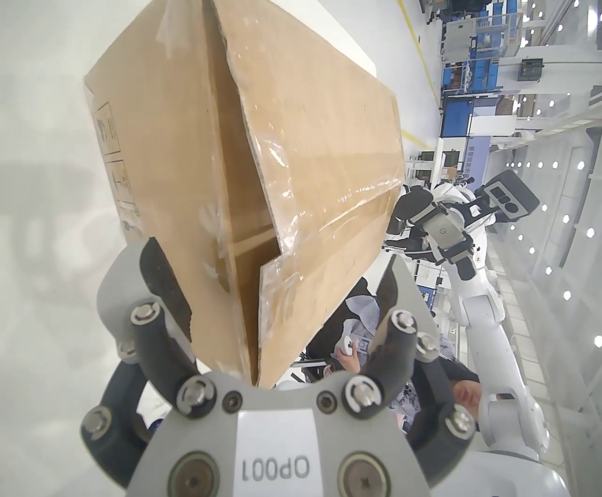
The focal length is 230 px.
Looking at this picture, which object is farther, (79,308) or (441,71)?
(441,71)

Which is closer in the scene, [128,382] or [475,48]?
[128,382]

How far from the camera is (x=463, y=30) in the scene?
478.2cm

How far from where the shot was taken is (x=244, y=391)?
2.39 inches

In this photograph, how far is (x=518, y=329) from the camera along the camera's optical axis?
18.686ft

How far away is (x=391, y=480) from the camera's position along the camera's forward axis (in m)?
0.050

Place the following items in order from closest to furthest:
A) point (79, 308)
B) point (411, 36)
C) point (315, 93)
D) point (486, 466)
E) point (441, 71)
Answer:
point (315, 93), point (79, 308), point (486, 466), point (411, 36), point (441, 71)

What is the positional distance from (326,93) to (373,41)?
9.576 ft

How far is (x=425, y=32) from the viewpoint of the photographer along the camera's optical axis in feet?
12.744

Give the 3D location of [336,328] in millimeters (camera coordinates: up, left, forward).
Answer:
(-375, -166, 1067)

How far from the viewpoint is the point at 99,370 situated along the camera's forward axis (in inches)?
8.05

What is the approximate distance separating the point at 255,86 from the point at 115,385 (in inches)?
5.10

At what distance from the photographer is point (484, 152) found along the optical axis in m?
6.066

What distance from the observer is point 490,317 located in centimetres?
57.3

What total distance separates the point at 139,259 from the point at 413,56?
4.938 m

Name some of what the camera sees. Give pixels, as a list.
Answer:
- box [304,140]

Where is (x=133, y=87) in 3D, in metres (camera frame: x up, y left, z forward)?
(0.087, 0.091, 0.109)

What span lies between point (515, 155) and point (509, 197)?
840.7cm
